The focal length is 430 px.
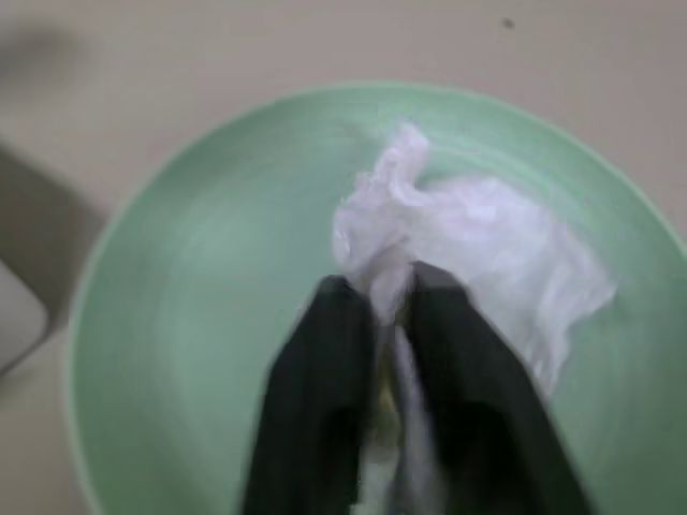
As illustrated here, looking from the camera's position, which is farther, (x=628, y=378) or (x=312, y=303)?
(x=628, y=378)

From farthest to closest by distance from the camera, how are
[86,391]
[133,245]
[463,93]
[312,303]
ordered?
[463,93] > [133,245] > [86,391] > [312,303]

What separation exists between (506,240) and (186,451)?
0.370 ft

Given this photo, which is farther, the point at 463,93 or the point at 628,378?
the point at 463,93

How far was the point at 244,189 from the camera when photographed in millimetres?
174

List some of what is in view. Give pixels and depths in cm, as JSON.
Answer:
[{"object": "tissue", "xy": [473, 252], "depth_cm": 12.6}]

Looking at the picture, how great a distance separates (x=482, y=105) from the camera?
0.184 meters

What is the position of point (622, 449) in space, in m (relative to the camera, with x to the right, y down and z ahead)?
(0.080, 0.055, 0.120)

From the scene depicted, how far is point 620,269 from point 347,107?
124mm

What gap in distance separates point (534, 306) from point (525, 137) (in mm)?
82

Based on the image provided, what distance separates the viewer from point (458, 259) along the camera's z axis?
122mm

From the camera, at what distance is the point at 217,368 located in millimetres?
138

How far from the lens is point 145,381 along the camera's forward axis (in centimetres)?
12.8

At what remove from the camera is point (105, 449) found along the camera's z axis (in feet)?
0.356

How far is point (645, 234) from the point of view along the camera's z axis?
149mm

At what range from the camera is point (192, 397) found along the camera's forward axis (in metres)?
0.131

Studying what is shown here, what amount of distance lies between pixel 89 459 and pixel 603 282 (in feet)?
0.518

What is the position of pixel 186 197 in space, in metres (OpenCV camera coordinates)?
(-0.058, -0.022, 0.162)
